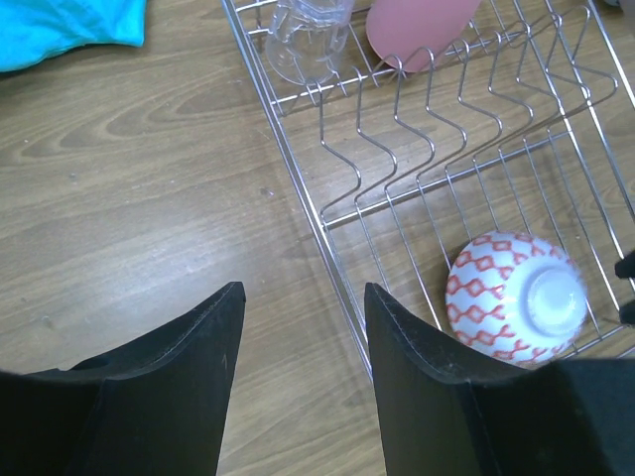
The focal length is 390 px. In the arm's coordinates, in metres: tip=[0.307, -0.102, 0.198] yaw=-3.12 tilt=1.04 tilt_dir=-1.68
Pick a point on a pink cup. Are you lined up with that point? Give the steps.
Pink cup: at (400, 25)
Spot straight below the gripper: (265, 297)
Gap right in the image ≈ 0.093 m
Gap up in the image ≈ 0.207 m
Image right, in the arm's axes = (cos(yaw), sin(yaw)) = (cos(-3.12), sin(-3.12)) = (-1.000, -0.022)
Image up, in the arm's axes = (-sin(yaw), cos(yaw)) = (0.022, -1.000)
Move = gap right × image right + gap up × image up = 0.093 × (-1.000, -0.022) + 0.207 × (0.022, -1.000) = (-0.088, -0.209) m
New position = tip + move = (0.307, -0.102) + (-0.088, -0.209) = (0.219, -0.311) m
Distance to move = √((-0.088)² + (-0.209)²) = 0.227 m
Lined up (within 0.02 m)? 0.227 ≥ 0.02, so no
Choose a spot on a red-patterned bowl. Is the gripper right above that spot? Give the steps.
Red-patterned bowl: at (514, 290)
Spot straight below the gripper: (265, 297)
Gap right in the image ≈ 0.172 m
Gap up in the image ≈ 0.003 m
Image right, in the arm's axes = (cos(yaw), sin(yaw)) = (cos(-3.12), sin(-3.12)) = (-1.000, -0.022)
Image up, in the arm's axes = (-sin(yaw), cos(yaw)) = (0.022, -1.000)
Move = gap right × image right + gap up × image up = 0.172 × (-1.000, -0.022) + 0.003 × (0.022, -1.000) = (-0.172, -0.007) m
New position = tip + move = (0.307, -0.102) + (-0.172, -0.007) = (0.135, -0.109) m
Distance to move = √((-0.172)² + (-0.007)²) = 0.172 m
Lined up (within 0.02 m)? 0.172 ≥ 0.02, so no
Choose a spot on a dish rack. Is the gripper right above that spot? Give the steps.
Dish rack: at (503, 138)
Spot straight below the gripper: (265, 297)
Gap right in the image ≈ 0.234 m
Gap up in the image ≈ 0.158 m
Image right, in the arm's axes = (cos(yaw), sin(yaw)) = (cos(-3.12), sin(-3.12)) = (-1.000, -0.022)
Image up, in the arm's axes = (-sin(yaw), cos(yaw)) = (0.022, -1.000)
Move = gap right × image right + gap up × image up = 0.234 × (-1.000, -0.022) + 0.158 × (0.022, -1.000) = (-0.231, -0.163) m
New position = tip + move = (0.307, -0.102) + (-0.231, -0.163) = (0.076, -0.265) m
Distance to move = √((-0.231)² + (-0.163)²) = 0.283 m
Lined up (within 0.02 m)? 0.283 ≥ 0.02, so no
